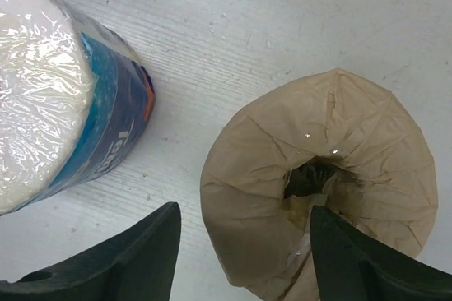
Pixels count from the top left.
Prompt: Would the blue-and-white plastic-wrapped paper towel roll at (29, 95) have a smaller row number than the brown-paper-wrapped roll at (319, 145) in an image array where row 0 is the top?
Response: yes

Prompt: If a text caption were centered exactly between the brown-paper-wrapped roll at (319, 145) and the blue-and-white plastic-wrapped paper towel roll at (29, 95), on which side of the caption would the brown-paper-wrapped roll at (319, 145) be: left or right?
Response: right

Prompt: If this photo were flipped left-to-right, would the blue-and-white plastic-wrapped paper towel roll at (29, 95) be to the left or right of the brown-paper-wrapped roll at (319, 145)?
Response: right

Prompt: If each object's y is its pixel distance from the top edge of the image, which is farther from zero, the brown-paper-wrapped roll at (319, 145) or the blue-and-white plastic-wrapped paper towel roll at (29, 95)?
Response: the brown-paper-wrapped roll

